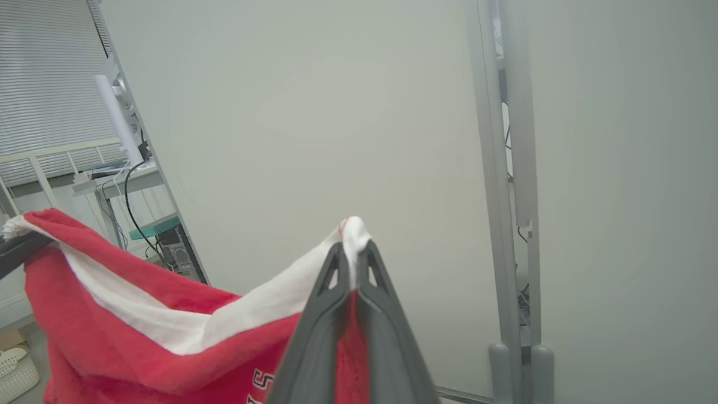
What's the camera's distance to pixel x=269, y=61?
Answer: Relative to the camera, pixel x=269, y=61 sits at a depth of 625 millimeters.
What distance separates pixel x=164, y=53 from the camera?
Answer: Pixel x=164, y=53 lies at roughly 753 millimeters from the camera.
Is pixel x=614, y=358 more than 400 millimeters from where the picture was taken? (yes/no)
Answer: Yes.
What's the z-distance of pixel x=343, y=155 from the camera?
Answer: From the viewpoint of this photo, pixel x=343, y=155 is 633 millimeters away.
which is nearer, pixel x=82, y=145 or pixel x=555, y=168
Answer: Between pixel x=82, y=145 and pixel x=555, y=168, the lens is nearest to pixel x=555, y=168.
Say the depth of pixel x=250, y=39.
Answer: The range from the camera to pixel x=250, y=39 is 622 millimeters.
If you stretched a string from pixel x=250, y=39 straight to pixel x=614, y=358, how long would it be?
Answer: Pixel x=614, y=358 lies at a distance from pixel x=250, y=39 of about 940 millimeters.
